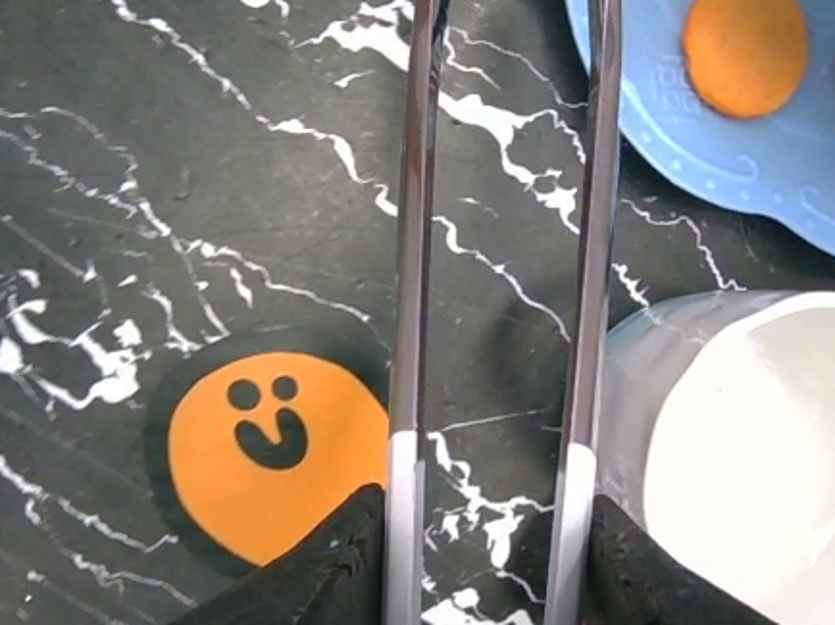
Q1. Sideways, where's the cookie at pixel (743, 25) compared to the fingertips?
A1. The lateral offset of the cookie at pixel (743, 25) from the gripper fingertips is 7.7 cm right.

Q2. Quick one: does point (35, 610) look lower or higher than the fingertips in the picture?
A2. Point (35, 610) is lower in the picture.

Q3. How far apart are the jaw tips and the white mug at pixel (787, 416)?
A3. The gap between the jaw tips and the white mug at pixel (787, 416) is about 14.0 cm.

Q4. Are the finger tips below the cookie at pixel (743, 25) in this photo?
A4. Yes.

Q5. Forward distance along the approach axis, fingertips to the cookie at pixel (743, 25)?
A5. Only counting the approach direction, the cookie at pixel (743, 25) is forward of the fingertip plane by 16.9 cm.

